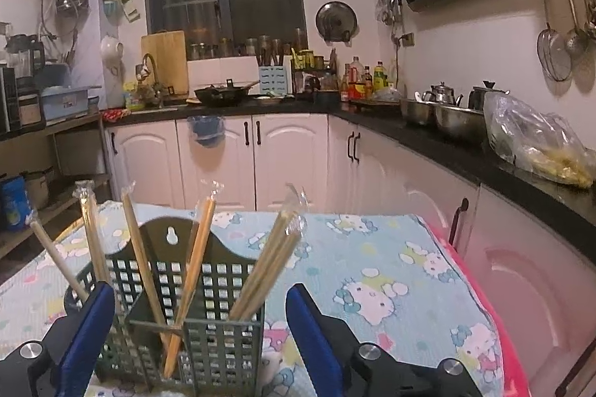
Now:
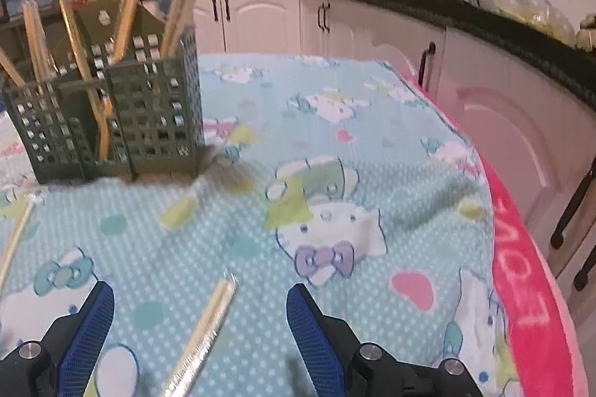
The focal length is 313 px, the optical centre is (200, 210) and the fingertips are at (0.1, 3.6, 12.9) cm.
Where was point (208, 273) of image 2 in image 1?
out of view
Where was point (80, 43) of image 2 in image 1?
[146, 263]
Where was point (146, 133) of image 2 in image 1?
[215, 369]
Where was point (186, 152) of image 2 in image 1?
[250, 385]
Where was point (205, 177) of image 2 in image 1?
out of view
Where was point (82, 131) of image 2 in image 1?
[150, 356]
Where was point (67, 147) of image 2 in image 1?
[134, 363]
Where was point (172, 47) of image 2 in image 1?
[246, 313]
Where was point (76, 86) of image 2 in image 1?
[149, 326]
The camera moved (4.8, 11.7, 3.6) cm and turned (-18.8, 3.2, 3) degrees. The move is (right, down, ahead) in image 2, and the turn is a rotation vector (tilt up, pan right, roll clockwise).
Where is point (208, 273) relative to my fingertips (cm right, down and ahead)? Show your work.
In image 1: out of view, so can't triangulate
Depth ≈ 19.2 cm
Right of the camera = (x - centre x) · depth / focal length = (208 - 200) · 19.2 / 313 = 0.5 cm
Down from the camera = (y - centre y) · depth / focal length = (273 - 210) · 19.2 / 313 = 3.9 cm
Offset = (right, down, depth) - fingertips = (0.5, 3.9, 19.2) - (0.1, 3.6, 12.9) = (0.4, 0.3, 6.3) cm
Would the fingertips close on that exact spot? no
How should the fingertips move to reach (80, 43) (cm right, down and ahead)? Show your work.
In image 1: (146, 263)
Lens distortion: too large to triangulate
Depth ≈ 25.3 cm
Right of the camera ≈ -11.5 cm
Down from the camera ≈ -16.1 cm
Offset = (right, down, depth) - fingertips = (-11.5, -16.1, 25.3) - (0.1, 3.6, 12.9) = (-11.6, -19.7, 12.4) cm
Would the fingertips close on that exact spot? no
